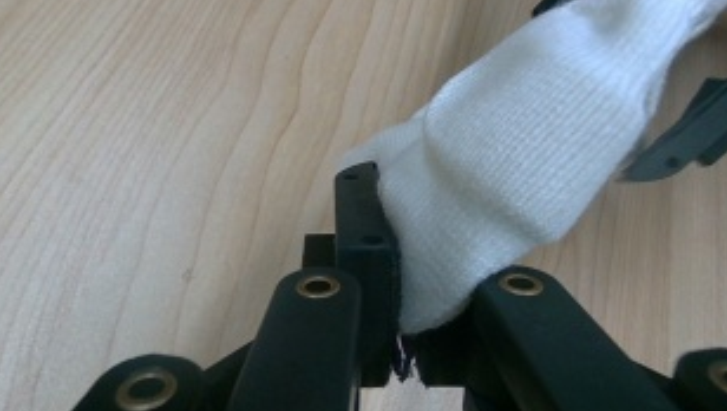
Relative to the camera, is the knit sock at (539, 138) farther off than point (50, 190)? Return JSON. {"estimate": false}
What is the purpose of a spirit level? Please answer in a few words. Checking whether a surface is level
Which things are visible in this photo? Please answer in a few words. White knit fabric item, black grippers, wood-grain surface
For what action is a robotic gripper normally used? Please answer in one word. Grasping
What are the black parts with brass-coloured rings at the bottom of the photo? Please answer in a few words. Parts of a robotic gripper
